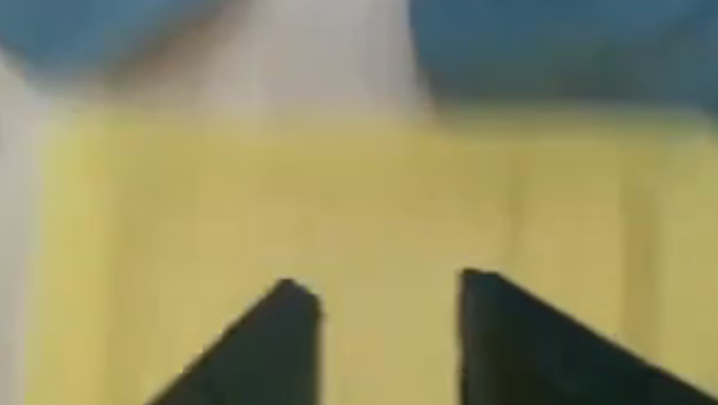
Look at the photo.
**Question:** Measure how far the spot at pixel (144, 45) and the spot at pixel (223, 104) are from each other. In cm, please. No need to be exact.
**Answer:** Looks like 5 cm.

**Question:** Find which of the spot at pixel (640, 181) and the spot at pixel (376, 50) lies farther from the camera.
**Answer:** That would be the spot at pixel (376, 50).

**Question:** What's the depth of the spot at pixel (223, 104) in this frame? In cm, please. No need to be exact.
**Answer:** 37 cm or so.

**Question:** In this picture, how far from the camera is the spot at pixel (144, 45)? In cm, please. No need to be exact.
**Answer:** Estimated at 37 cm.

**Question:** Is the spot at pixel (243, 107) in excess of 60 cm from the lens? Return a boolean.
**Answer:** False

